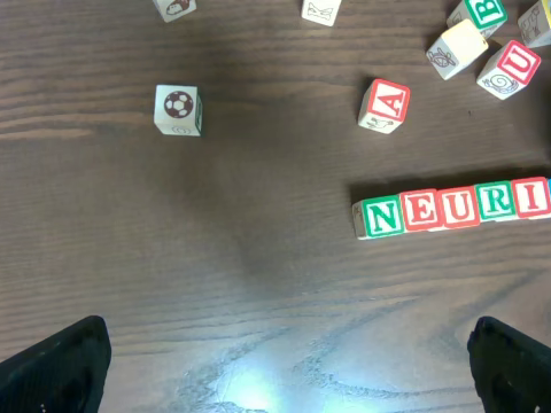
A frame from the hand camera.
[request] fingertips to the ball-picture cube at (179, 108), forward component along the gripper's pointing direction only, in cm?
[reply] 20.6 cm
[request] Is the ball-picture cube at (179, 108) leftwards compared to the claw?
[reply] Yes
